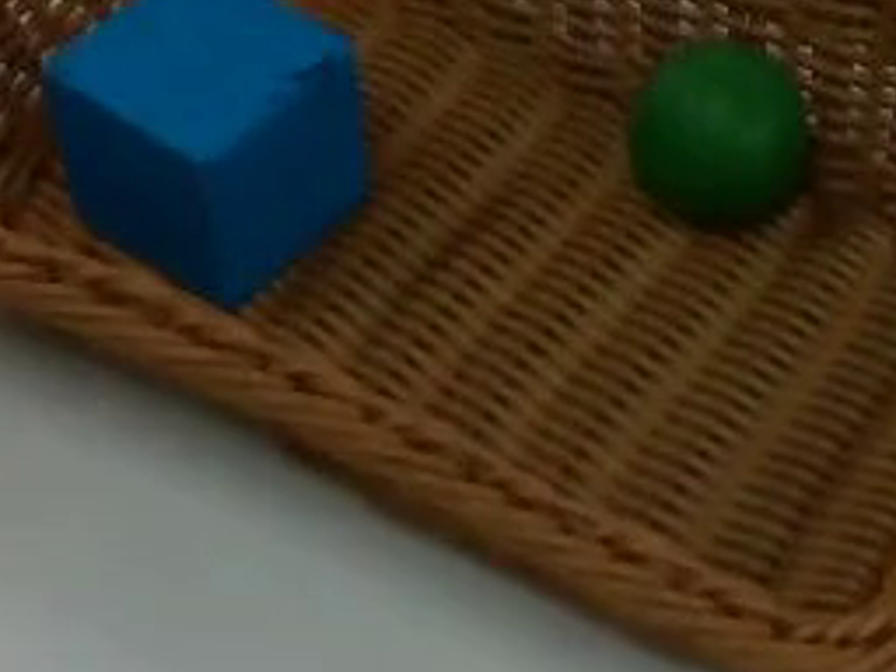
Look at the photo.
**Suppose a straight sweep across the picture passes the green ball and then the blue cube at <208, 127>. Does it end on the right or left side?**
Left.

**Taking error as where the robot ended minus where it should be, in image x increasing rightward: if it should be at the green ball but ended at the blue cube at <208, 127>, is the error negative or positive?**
Negative.

